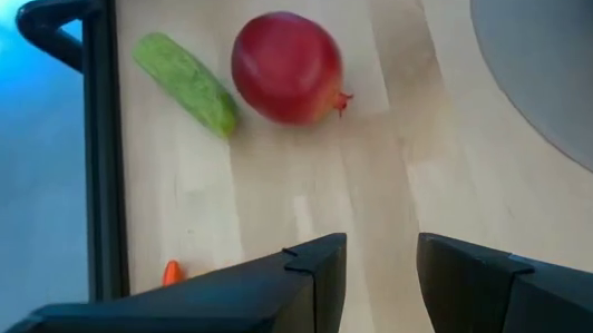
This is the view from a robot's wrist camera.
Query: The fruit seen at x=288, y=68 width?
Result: ~8.0 centimetres.
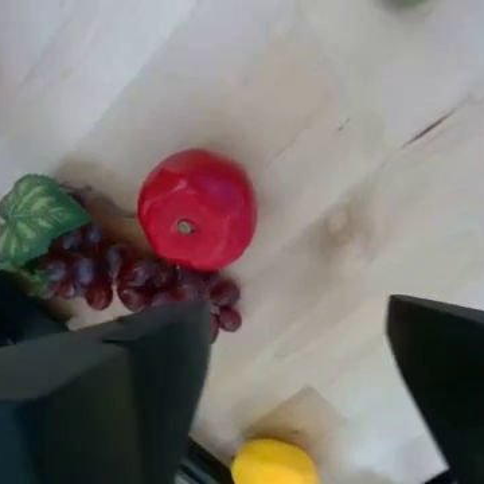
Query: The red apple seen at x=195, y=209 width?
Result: ~6.5 centimetres.
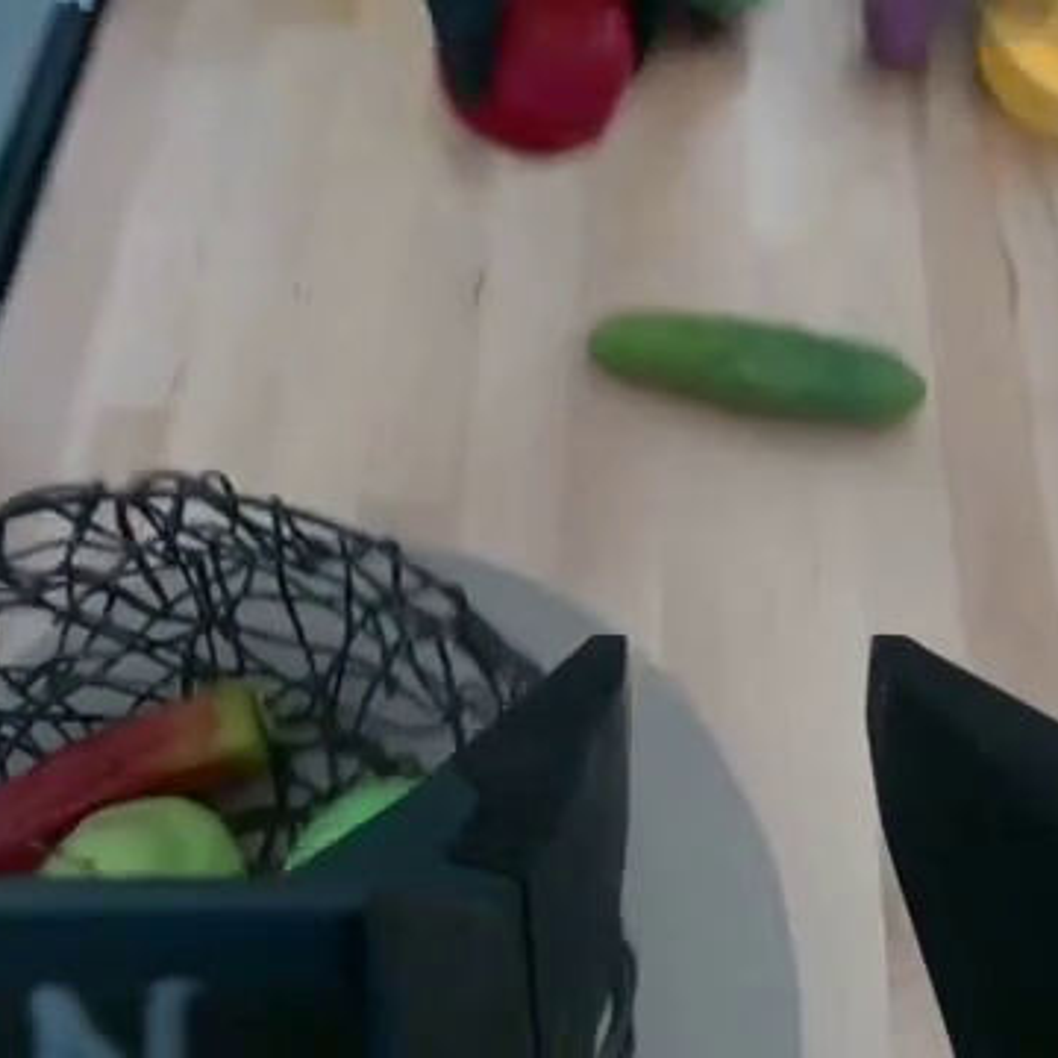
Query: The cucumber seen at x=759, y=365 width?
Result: ~4.6 centimetres.
